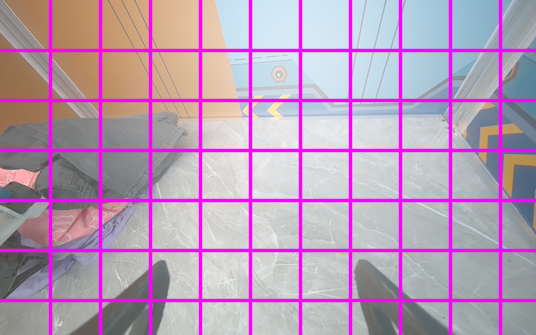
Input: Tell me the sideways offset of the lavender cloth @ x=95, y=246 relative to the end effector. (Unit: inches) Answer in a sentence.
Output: I need to move sideways to line up with the lavender cloth @ x=95, y=246, and the move is 12.7 in left.
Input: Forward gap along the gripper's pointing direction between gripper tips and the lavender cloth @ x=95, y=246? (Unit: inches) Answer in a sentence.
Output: Projected onto the approach axis, the distance from the fingertips to the lavender cloth @ x=95, y=246 comes to 7.8 in.
